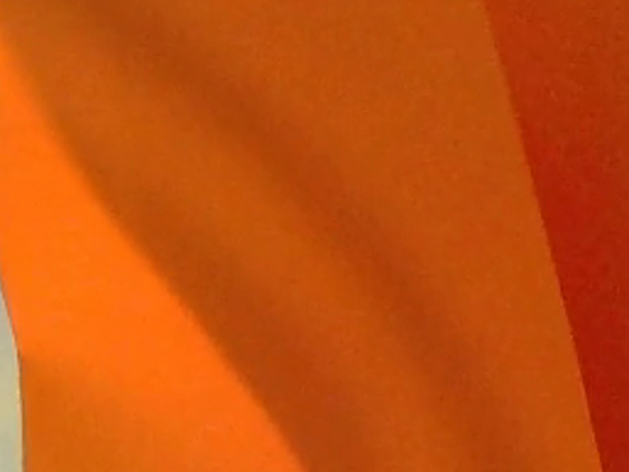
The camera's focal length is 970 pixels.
Quick one: the point at [77, 321] nearer the lens than the point at [307, 81]? (yes/no)
No.
What's the depth of the point at [378, 28] in this frame?
105 mm.
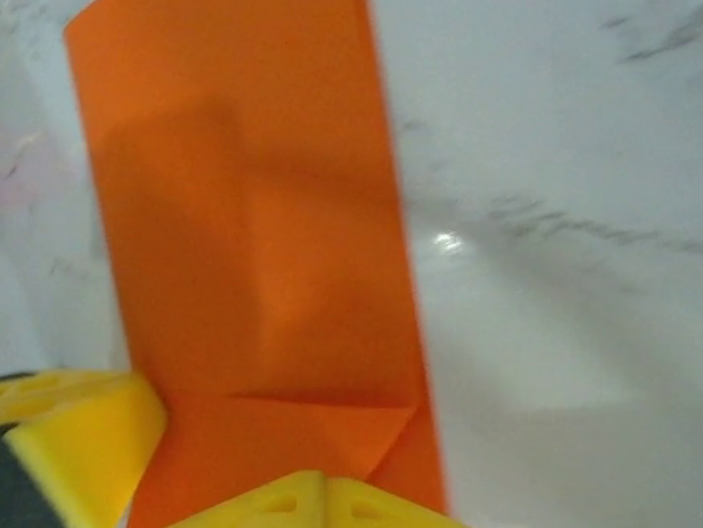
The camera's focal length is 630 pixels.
Quick one: the point at [106, 287] nearer the lens than the point at [161, 115]? (yes/no)
No.
What's the depth of the point at [196, 149] in this frame?
140 mm.
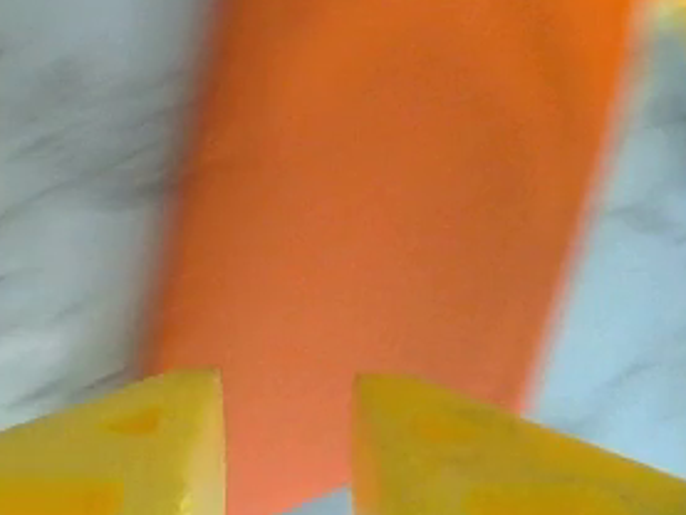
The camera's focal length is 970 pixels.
Quick one: the point at [531, 434] nearer the lens than the point at [360, 199]? (yes/no)
Yes.
What's the depth of the point at [266, 432] in this frame?
152 mm.
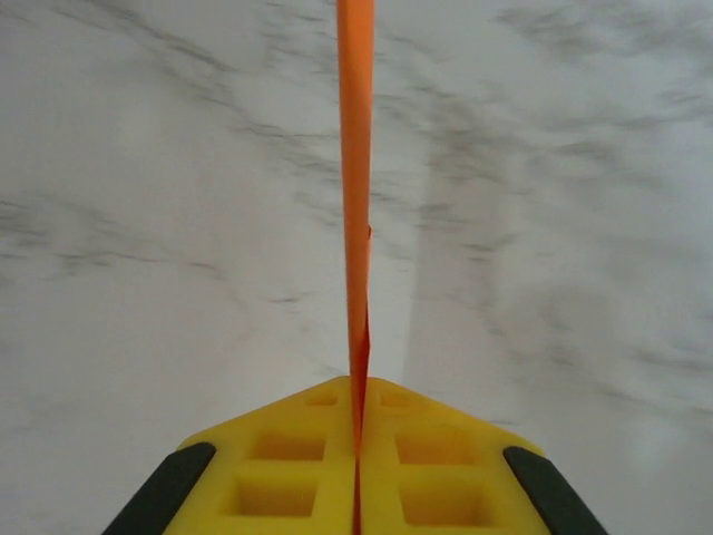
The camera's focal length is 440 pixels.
Quick one: the point at [447, 433] nearer the lens than the point at [169, 435]? (yes/no)
Yes.
What's the depth of the point at [535, 353] in this frame?
236 mm.
